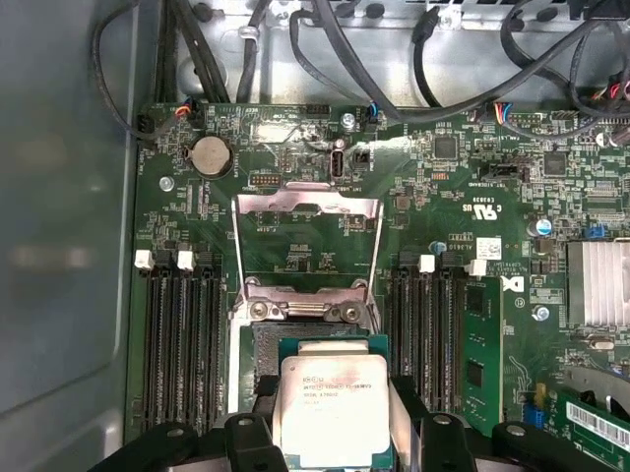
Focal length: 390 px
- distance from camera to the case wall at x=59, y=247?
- 148 millimeters
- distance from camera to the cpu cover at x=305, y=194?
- 202 millimeters
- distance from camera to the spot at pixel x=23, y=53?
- 128 millimeters
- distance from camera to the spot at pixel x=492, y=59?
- 223 millimeters
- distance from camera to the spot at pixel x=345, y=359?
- 158 millimeters
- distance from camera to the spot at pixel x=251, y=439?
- 100 millimeters
